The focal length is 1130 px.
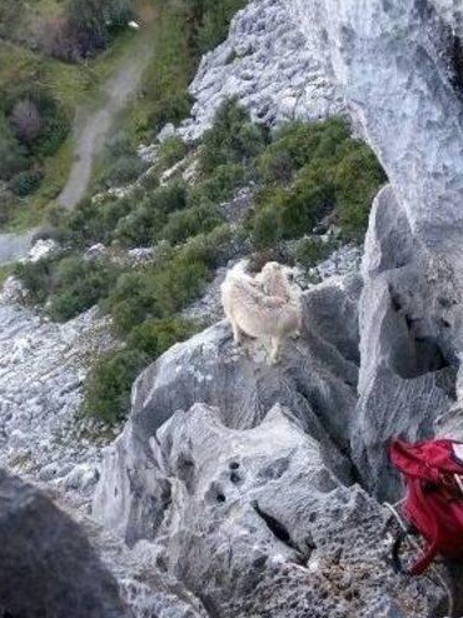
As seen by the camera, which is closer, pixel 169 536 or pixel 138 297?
pixel 169 536

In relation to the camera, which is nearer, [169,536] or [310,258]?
[169,536]

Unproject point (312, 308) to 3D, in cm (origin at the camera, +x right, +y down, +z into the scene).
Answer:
(114, -1, 1599)

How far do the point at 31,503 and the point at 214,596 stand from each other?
432 cm

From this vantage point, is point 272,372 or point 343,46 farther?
point 272,372

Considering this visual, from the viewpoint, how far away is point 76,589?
20.1ft

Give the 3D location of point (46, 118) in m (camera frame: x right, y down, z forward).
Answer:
(-7.89, -8.15, 49.09)

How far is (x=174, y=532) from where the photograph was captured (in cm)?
1129

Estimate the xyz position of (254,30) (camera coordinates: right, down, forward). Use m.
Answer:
(0.89, -10.62, 43.77)

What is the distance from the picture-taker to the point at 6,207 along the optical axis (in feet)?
152

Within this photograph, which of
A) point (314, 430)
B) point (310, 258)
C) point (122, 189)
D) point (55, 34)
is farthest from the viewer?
point (55, 34)

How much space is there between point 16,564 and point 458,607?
5564 millimetres

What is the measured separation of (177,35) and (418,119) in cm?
4341

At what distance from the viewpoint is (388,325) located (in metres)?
13.0

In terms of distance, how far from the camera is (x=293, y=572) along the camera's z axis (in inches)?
387

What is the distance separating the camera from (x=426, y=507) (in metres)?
9.91

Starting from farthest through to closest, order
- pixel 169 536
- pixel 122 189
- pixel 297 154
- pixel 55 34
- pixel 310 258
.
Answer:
pixel 55 34 > pixel 122 189 > pixel 297 154 > pixel 310 258 > pixel 169 536

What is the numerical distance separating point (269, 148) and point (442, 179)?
27.1 meters

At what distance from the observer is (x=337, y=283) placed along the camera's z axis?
16.5 m

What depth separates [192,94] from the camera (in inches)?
1775

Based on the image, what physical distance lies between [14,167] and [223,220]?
1792 centimetres

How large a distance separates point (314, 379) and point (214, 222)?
61.4ft

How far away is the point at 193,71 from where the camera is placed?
156ft
